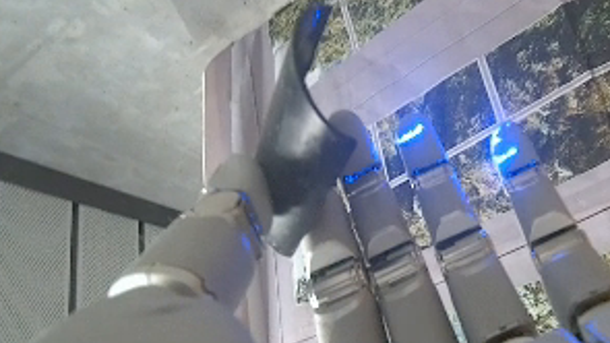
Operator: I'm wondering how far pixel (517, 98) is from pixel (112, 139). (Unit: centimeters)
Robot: 111.9
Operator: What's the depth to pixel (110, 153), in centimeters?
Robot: 146.5
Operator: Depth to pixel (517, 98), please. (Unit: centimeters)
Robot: 61.2
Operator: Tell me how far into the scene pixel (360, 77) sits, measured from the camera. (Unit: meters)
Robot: 0.825
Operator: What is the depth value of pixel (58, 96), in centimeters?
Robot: 128.0
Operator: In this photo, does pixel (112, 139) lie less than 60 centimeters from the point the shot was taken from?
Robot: No.
